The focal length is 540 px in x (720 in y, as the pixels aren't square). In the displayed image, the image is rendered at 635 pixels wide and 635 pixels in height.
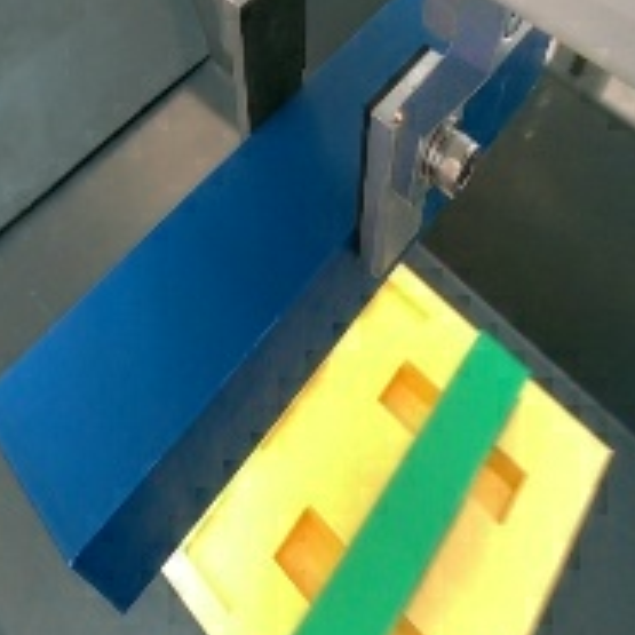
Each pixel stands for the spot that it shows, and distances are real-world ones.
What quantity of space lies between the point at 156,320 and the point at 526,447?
0.289 m

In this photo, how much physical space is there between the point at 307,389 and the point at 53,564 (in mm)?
192

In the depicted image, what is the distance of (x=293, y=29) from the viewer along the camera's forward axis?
15.2 cm

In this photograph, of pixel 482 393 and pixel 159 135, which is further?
pixel 159 135

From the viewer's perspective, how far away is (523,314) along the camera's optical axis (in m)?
0.437

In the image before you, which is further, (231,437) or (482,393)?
(482,393)

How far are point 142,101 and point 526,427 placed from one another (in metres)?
0.410

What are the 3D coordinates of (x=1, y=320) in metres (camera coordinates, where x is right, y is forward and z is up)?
(-0.257, 0.424, -0.002)

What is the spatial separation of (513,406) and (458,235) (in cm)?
12.9

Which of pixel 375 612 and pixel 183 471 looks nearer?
pixel 183 471

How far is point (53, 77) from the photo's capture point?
1.548ft

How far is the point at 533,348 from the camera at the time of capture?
0.443m

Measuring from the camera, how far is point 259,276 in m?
0.135

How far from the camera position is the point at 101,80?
495mm

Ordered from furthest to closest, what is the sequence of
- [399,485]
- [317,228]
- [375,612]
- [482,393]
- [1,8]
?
1. [1,8]
2. [482,393]
3. [399,485]
4. [375,612]
5. [317,228]

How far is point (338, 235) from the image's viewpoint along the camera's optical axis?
140mm

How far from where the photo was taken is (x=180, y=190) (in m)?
0.488

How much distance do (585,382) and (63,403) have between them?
1.332 feet

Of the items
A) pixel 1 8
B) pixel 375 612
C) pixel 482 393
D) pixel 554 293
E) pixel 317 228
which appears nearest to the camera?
pixel 317 228

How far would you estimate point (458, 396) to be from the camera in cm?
33.3

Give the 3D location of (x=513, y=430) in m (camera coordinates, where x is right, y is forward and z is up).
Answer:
(0.127, 0.356, -0.055)

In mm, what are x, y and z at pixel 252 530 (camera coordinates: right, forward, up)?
(-39, 324, -96)
